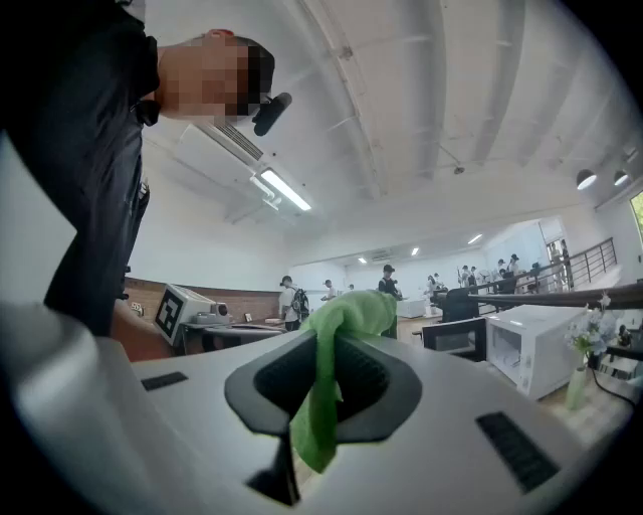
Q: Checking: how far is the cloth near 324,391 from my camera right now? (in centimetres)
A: 8.9 cm
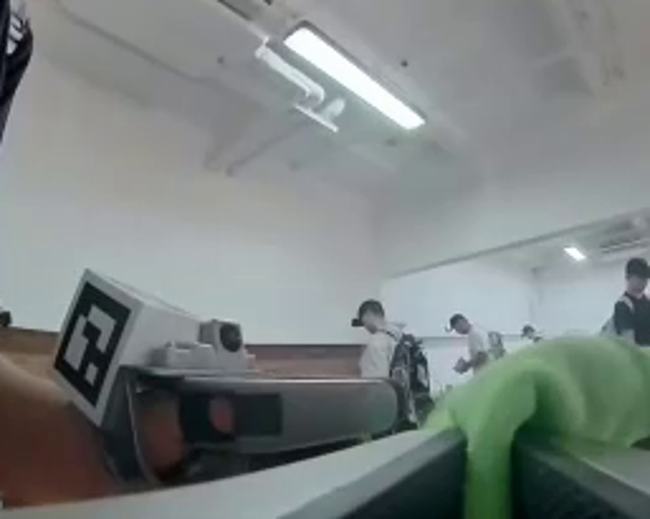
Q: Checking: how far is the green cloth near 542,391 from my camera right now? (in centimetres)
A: 8.8 cm
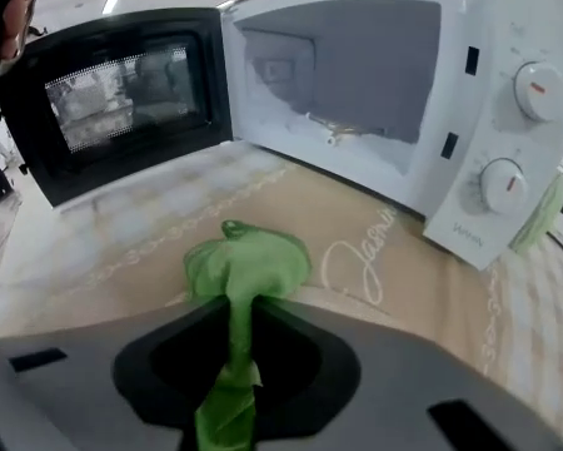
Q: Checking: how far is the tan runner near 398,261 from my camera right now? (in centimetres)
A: 18.1 cm
